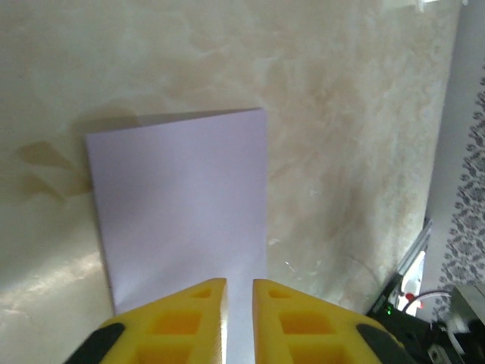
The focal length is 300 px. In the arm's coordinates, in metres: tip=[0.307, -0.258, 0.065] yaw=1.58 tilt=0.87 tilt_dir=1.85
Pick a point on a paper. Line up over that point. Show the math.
Paper: pixel (180, 185)
Going straight down, the gripper lands at: (149, 245)
Gap right in the picture ~ 0.016 m
Gap up in the picture ~ 0.024 m
Picture right, in the arm's axes = (cos(yaw), sin(yaw)) = (cos(1.58), sin(1.58)) = (-0.009, 1.000)
Picture up, in the arm's axes = (-sin(yaw), cos(yaw)) = (-1.000, -0.009)
Move = gap right * picture right + gap up * picture up = 0.016 * (-0.009, 1.000) + 0.024 * (-1.000, -0.009) = (-0.024, 0.016) m
Target = tip + move = (0.307, -0.258) + (-0.024, 0.016) = (0.283, -0.242) m
Length of the move = sqrt((-0.024)**2 + 0.016**2) = 0.029 m
Lined up before moving (within 0.02 m)? 0.029 >= 0.02, so no
